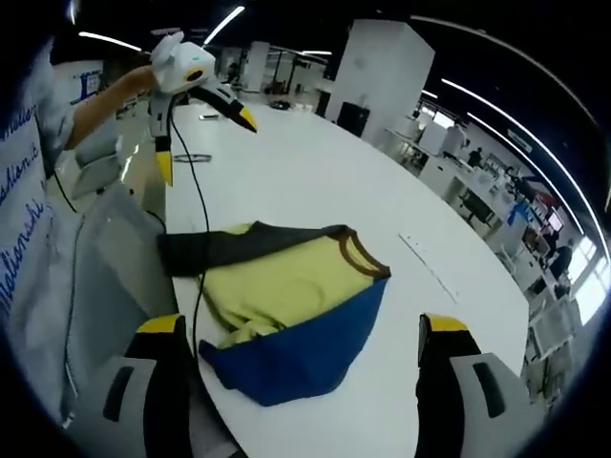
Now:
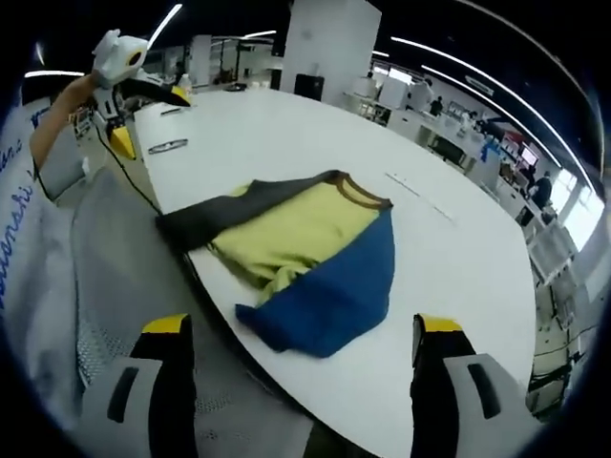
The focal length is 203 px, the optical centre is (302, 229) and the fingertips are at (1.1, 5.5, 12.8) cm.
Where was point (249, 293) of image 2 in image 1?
[218, 333]
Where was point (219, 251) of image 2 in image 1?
[202, 287]
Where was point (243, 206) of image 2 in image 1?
[238, 247]
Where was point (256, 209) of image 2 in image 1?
[249, 252]
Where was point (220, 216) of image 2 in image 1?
[213, 252]
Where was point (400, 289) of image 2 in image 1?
[364, 364]
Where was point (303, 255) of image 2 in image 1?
[273, 314]
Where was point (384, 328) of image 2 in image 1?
[331, 397]
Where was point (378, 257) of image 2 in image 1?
[351, 330]
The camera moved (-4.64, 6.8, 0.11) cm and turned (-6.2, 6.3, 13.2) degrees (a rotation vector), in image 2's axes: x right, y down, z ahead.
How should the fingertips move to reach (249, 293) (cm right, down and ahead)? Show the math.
Same point in image 1: (218, 333)
Lens distortion: too large to triangulate
Depth ≈ 25.7 cm
Right of the camera ≈ -7.2 cm
Down from the camera ≈ 8.7 cm
Offset = (right, down, depth) − fingertips = (-7.2, 8.7, 25.7) − (1.1, 5.5, 12.8) = (-8.3, 3.2, 12.9) cm
Would closing now pinch that exact spot? no
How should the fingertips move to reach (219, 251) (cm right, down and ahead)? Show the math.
Same point in image 1: (202, 287)
Lens distortion: too large to triangulate
Depth ≈ 28.5 cm
Right of the camera ≈ -12.6 cm
Down from the camera ≈ 3.3 cm
Offset = (right, down, depth) − fingertips = (-12.6, 3.3, 28.5) − (1.1, 5.5, 12.8) = (-13.7, -2.2, 15.7) cm
Would closing now pinch that exact spot? no
